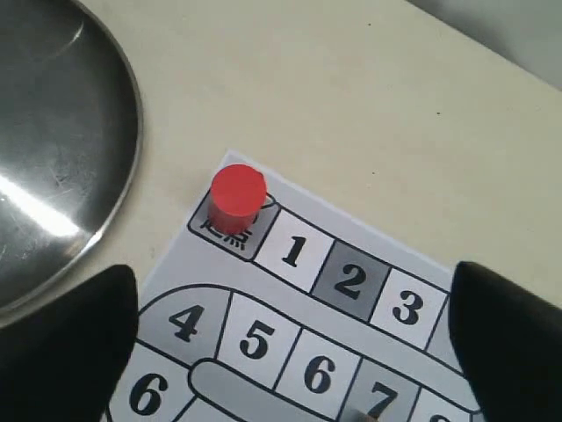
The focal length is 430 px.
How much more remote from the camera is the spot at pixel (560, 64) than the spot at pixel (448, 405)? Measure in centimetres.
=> 8.3
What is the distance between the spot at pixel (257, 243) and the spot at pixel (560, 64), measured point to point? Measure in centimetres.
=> 31.1
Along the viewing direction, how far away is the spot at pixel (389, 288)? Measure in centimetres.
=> 31.7
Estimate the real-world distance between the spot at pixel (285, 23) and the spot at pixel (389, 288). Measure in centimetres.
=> 23.2
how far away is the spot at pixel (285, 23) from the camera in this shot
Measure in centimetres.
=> 36.9
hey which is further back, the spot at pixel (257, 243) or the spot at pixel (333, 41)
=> spot at pixel (333, 41)
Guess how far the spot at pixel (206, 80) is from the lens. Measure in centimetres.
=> 33.9
